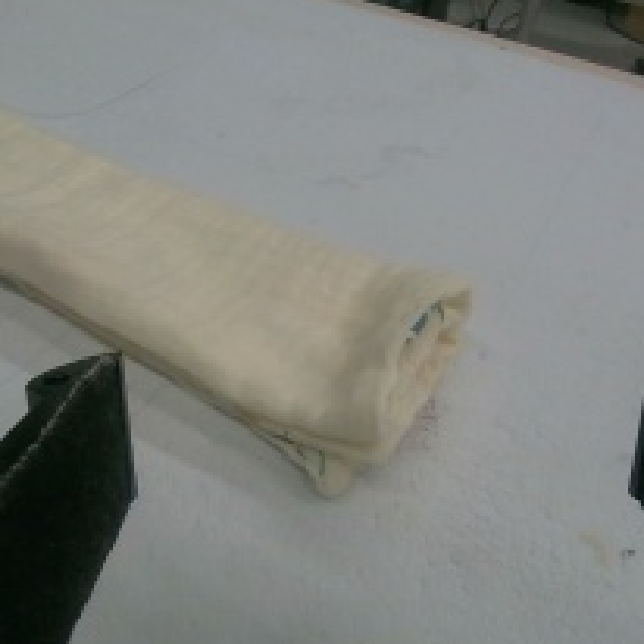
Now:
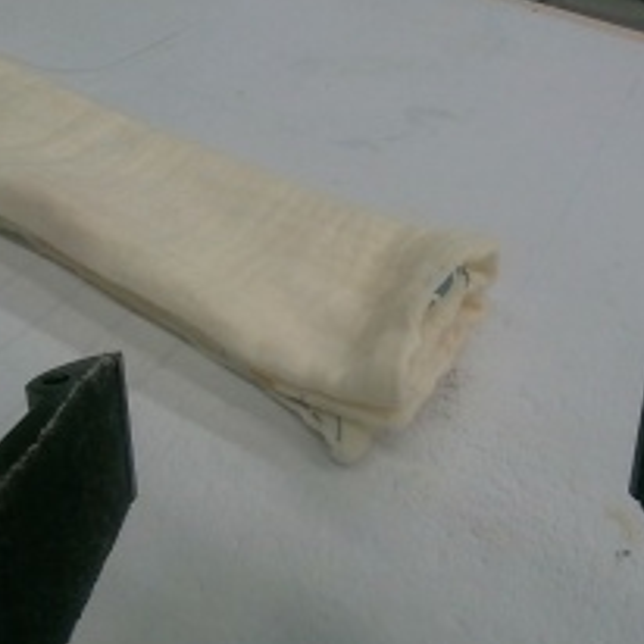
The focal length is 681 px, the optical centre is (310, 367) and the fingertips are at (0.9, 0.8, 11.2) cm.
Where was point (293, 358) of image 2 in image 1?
[276, 395]
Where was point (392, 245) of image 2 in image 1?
[369, 283]
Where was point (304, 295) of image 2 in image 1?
[286, 334]
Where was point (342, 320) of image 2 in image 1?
[322, 357]
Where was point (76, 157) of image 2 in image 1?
[62, 203]
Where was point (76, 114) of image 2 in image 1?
[61, 160]
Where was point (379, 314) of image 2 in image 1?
[358, 351]
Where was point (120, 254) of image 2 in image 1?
[107, 298]
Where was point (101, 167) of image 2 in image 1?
[87, 212]
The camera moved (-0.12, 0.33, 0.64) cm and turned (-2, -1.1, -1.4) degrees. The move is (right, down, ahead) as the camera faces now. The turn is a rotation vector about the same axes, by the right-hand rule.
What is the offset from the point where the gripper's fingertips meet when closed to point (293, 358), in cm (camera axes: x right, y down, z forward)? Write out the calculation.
In image 1: (276, 395)
Lens distortion: small, but the shift is too small to rely on once the turn is undone
Estimated depth: about 16.9 cm
Right of the camera = (x - centre x) * depth / focal length = (293 - 310) * 16.9 / 681 = -0.4 cm
Down from the camera = (y - centre y) * depth / focal length = (358 - 367) * 16.9 / 681 = -0.2 cm
Offset = (right, down, depth) - fingertips = (-0.4, -0.2, 16.9) - (0.9, 0.8, 11.2) = (-1.3, -1.0, 5.7) cm
Is that point where the fingertips would close? no
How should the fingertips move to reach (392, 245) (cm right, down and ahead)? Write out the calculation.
In image 1: (369, 283)
Lens distortion: small
With the camera's turn undone = (369, 283) rotated by (2, 1.1, 1.4) degrees = (385, 260)
Parallax in y = 260 - 245 = 15 px
Pixels from centre = 260 - 367 = -107 px
Depth = (focal length * move down - pixels from centre * move ahead) / parallax = (681 * 0.33 - (-107) * 0.64) / 15 = (224.73 - (-68.48)) / 15 = 293.21 / 15 = 19.5 cm
Right of the camera = (x - centre x) * depth / focal length = (392 - 310) * 19.5 / 681 = 2.3 cm
Down from the camera = (y - centre y) * depth / focal length = (245 - 367) * 19.5 / 681 = -3.5 cm
Offset = (right, down, depth) - fingertips = (2.3, -3.5, 19.5) - (0.9, 0.8, 11.2) = (1.4, -4.3, 8.3) cm
Is that point where the fingertips would close? no
